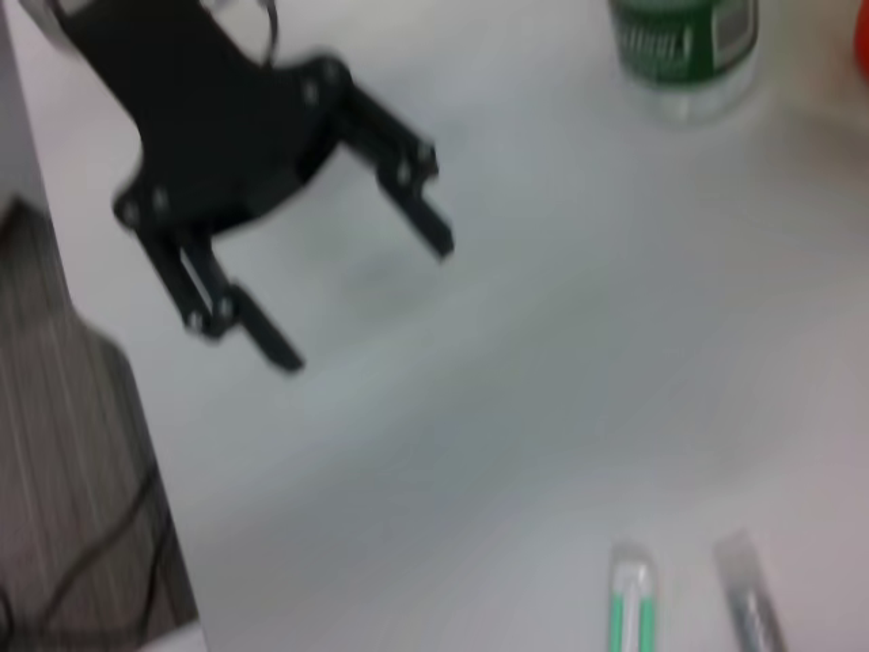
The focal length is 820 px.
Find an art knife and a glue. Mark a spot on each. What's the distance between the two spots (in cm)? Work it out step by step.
Art knife: at (633, 606), depth ≈ 30.6 cm
Glue: at (752, 614), depth ≈ 29.3 cm
Offset in the image plane ≈ 3.9 cm
Depth offset = 30.6 − 29.3 = 1.3 cm
Distance = √(offset in the image plane² + depth offset²) = √(3.9² + 1.3²) = 4.1 cm
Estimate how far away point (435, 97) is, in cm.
41.9
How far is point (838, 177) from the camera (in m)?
0.339
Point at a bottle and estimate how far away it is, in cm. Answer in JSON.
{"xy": [686, 49], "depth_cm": 32.9}
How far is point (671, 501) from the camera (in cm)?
31.5
